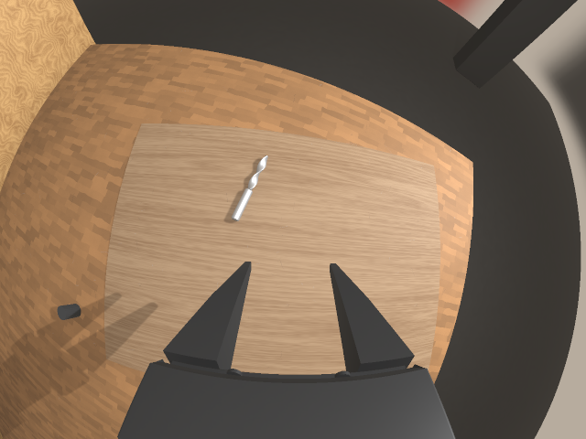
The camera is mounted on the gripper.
<question>What distance is the cap seen at (69, 311) from the camera at in centimetres? Format: JSON</question>
<answer>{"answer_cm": 17.7}</answer>
<question>What distance is the surface at (325, 324) from the camera at in centimetres? Format: JSON</question>
<answer>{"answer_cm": 24.7}</answer>
<question>What distance is the surface at (119, 339) from the camera at in centimetres? Format: JSON</question>
<answer>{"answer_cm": 20.3}</answer>
<question>What distance is the surface at (138, 305) from the camera at in centimetres? Format: JSON</question>
<answer>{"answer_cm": 21.8}</answer>
<question>What distance is the surface at (419, 285) from the camera at in centimetres? Format: JSON</question>
<answer>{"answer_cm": 27.3}</answer>
<question>What distance is the surface at (268, 143) from the camera at in centimetres? Format: JSON</question>
<answer>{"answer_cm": 28.1}</answer>
